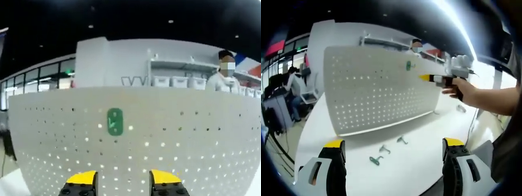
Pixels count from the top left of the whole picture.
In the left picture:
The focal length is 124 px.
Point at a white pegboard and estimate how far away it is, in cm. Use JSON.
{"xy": [138, 156], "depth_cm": 19.5}
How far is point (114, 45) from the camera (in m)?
2.663
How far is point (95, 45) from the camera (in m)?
2.569
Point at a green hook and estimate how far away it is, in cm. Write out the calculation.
Pixel: (114, 121)
Edge pixels: (115, 108), (115, 136)
Size in the image = 136 - 108 = 28 px
Physical size ~ 4.5 cm
Depth = focal length * physical size / size in the image = 124 * 4.5 / 28 = 19.9 cm
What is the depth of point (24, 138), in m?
0.246
